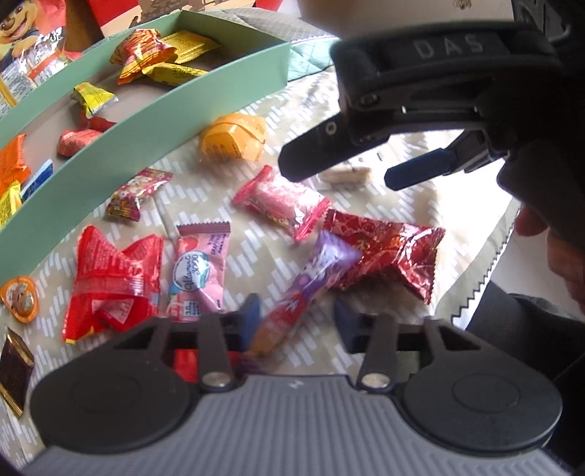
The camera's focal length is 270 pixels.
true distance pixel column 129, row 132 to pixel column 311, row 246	16.5 centimeters
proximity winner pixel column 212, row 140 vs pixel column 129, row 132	pixel column 129, row 132
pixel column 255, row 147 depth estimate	20.7 centimeters
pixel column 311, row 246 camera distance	19.1 centimeters
